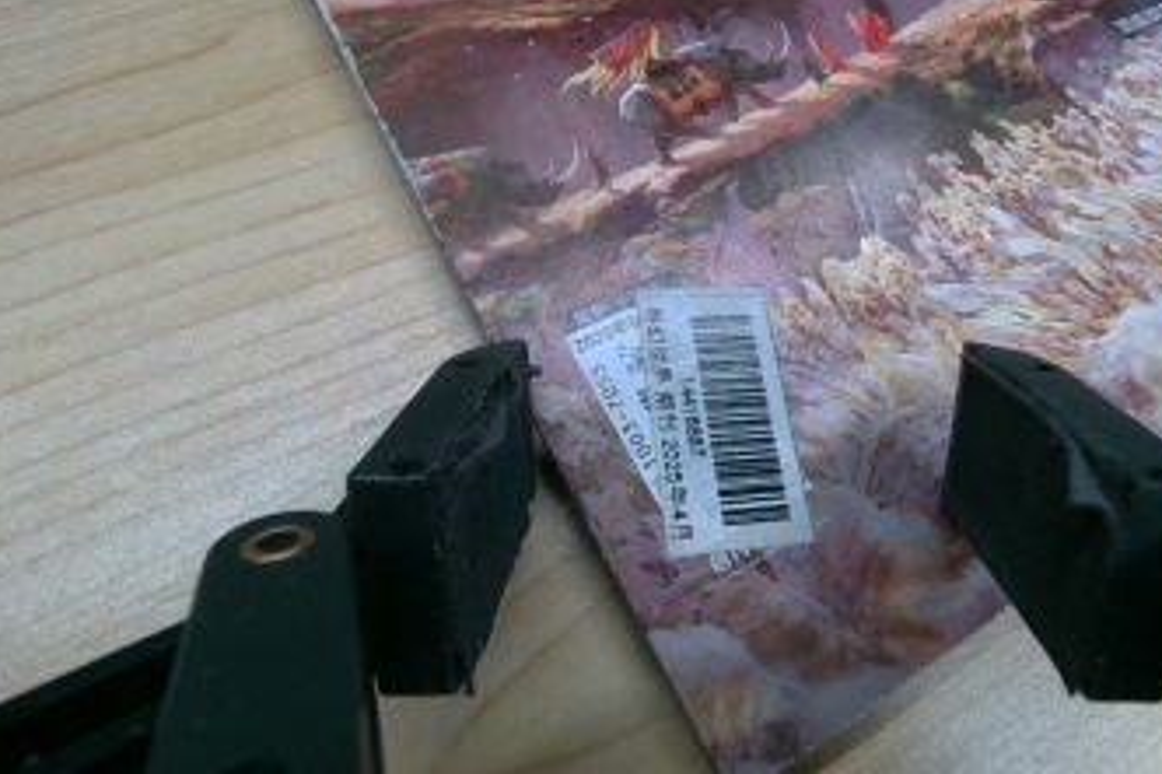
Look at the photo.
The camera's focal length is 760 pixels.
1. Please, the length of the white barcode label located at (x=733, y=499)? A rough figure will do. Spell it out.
three centimetres
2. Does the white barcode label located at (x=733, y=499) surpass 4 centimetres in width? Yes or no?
no
